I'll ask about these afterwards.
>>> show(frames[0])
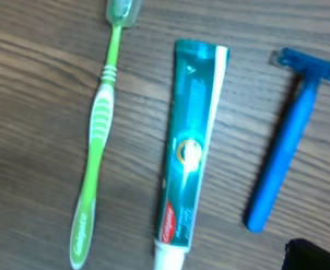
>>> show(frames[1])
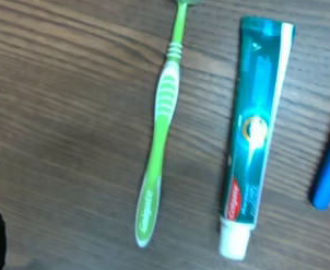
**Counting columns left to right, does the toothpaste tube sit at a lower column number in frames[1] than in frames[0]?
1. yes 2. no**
2

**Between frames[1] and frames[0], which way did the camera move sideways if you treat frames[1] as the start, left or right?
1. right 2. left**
1

